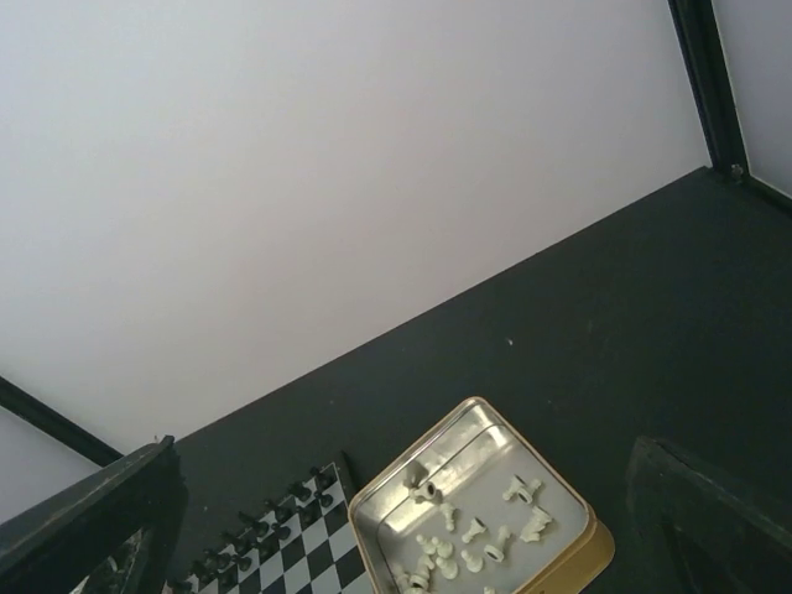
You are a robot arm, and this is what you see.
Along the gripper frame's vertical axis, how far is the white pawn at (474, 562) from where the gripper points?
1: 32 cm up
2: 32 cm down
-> 2
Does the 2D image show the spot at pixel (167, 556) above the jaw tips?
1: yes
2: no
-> 2
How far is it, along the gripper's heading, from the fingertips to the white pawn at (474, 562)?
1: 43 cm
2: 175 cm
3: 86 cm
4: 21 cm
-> 4
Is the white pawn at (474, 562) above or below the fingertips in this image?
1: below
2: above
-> 1
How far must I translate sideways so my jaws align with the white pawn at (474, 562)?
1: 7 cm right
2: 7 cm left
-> 1
